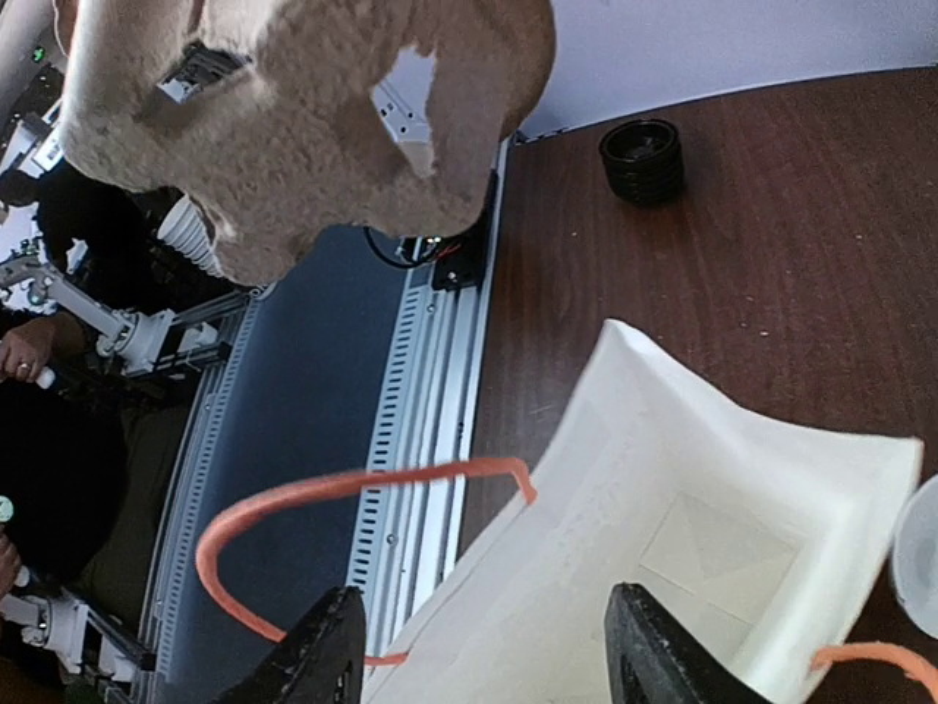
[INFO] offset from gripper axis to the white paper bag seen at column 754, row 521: 0.21 metres to the right and 0.17 metres down
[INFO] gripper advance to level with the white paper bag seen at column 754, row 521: 0.18 metres
